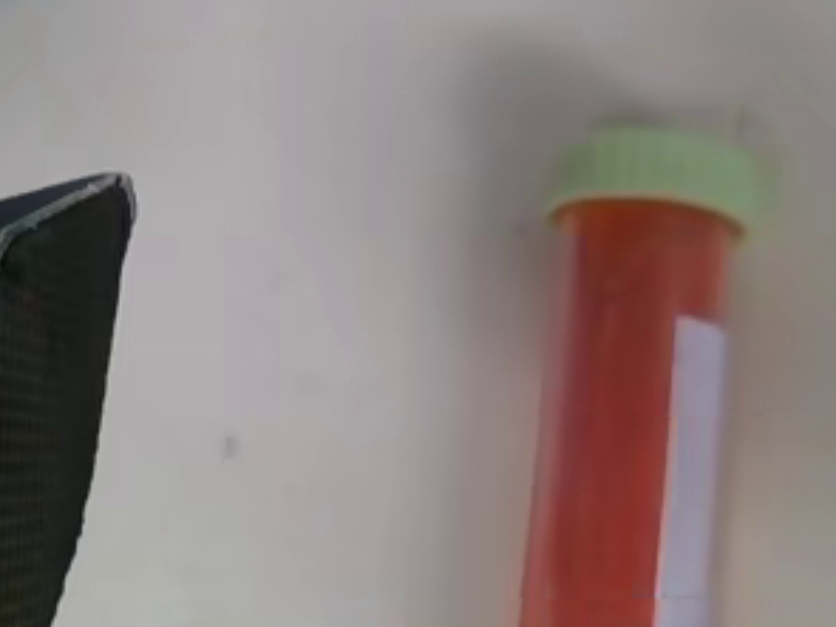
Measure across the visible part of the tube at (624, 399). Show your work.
Real size ≈ 2.7 cm
Endpoints: (546, 391), (724, 410)
Size in pixels = √((724 − 546)² + (410 − 391)²) = 179 px
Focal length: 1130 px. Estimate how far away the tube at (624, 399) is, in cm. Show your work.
Distance = focal length × real size ÷ size in pixels = 1130 × 2.7 ÷ 179 = 17.0 cm
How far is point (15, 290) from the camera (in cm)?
7.7
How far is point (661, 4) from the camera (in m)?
0.22
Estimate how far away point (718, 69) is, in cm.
21.0
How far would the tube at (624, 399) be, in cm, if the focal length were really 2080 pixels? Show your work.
Distance = focal length × real size ÷ size in pixels = 2080 × 2.7 ÷ 179 = 31.4 cm
